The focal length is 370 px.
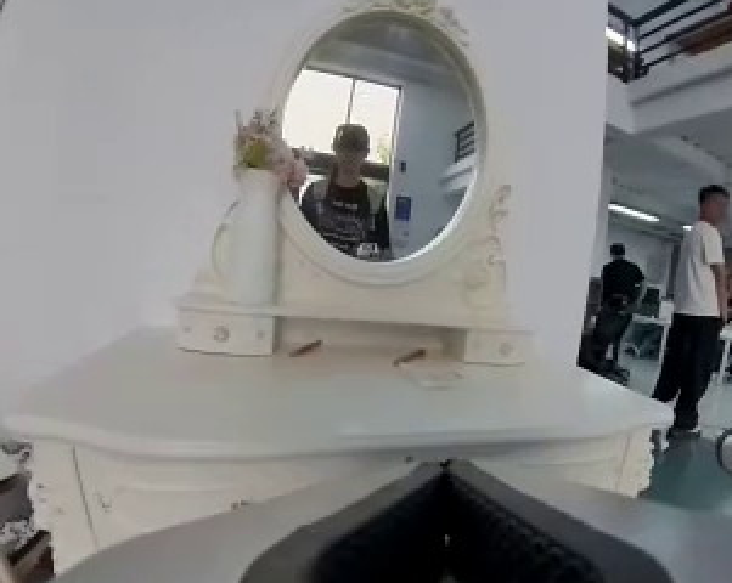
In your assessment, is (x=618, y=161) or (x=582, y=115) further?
(x=618, y=161)

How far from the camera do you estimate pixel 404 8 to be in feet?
2.320

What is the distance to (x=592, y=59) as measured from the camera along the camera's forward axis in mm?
855

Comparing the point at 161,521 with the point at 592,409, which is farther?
the point at 592,409

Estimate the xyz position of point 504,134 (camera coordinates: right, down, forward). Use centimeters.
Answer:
(32.3, -38.5, 80.0)

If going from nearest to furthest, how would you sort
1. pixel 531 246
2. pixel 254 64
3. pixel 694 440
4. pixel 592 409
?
1. pixel 592 409
2. pixel 254 64
3. pixel 531 246
4. pixel 694 440

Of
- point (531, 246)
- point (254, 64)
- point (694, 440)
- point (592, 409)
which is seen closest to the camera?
point (592, 409)

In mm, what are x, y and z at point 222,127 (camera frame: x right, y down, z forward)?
(-303, -332, 720)

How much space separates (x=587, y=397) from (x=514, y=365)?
0.194 m

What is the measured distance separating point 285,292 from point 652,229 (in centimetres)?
516.1

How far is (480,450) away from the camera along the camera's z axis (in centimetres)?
43.8

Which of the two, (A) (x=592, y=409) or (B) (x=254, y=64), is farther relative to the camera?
(B) (x=254, y=64)

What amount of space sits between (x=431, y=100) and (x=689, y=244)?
8.481ft

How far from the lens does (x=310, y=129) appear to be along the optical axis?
754 mm

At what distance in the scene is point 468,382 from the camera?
0.617 m

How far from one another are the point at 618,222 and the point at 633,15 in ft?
8.098

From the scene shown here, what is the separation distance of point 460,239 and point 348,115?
14.66 inches

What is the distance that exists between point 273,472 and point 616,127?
3666 mm

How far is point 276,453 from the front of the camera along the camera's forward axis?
0.384 meters

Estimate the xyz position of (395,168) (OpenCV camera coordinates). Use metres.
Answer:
(0.059, -0.275, 0.796)

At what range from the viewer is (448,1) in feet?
2.376

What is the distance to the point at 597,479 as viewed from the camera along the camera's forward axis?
0.473 meters

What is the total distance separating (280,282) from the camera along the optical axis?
764mm
